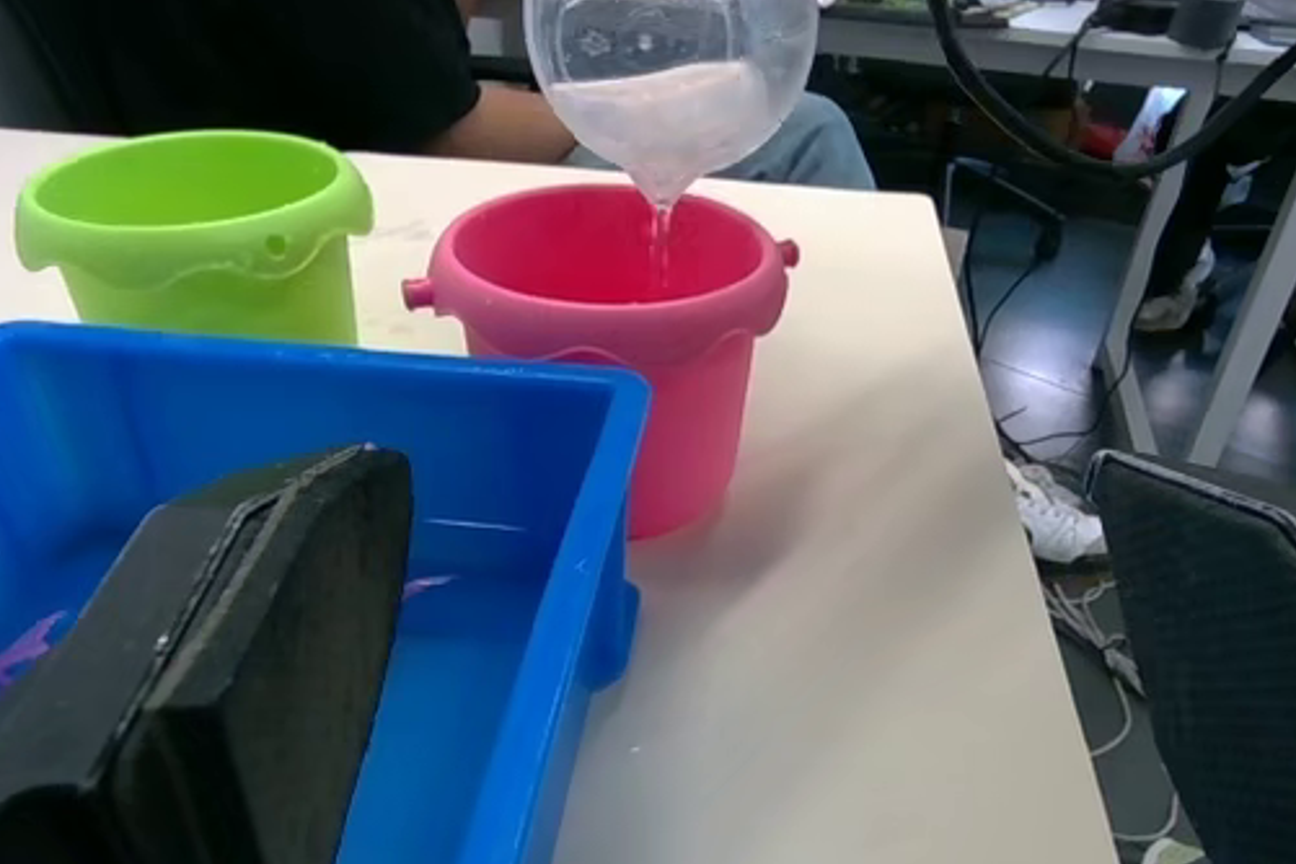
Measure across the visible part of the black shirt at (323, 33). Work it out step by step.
Physical span ≈ 30.7 cm
Endpoints: (94, 33), (464, 33)
Span in the image = 464 − 94 = 370 px
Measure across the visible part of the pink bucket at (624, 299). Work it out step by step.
Physical span ≈ 11.1 cm
Endpoints: (524, 195), (741, 420)
Span in the image = √((741 − 524)² + (420 − 195)²) = 313 px
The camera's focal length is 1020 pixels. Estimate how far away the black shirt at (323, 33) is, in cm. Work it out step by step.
Distance from the camera = focal length × physical span ÷ span in the image = 1020 × 30.7 ÷ 370 = 84.6 cm
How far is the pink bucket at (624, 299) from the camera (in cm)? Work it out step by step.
Distance from the camera = focal length × physical span ÷ span in the image = 1020 × 11.1 ÷ 313 = 36.2 cm
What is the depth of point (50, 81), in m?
0.849
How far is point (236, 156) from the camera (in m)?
0.391
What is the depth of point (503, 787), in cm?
17.2
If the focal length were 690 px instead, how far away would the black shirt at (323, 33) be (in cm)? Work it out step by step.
Distance from the camera = focal length × physical span ÷ span in the image = 690 × 30.7 ÷ 370 = 57.3 cm
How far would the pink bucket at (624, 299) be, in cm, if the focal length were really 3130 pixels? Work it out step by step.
Distance from the camera = focal length × physical span ÷ span in the image = 3130 × 11.1 ÷ 313 = 111.0 cm
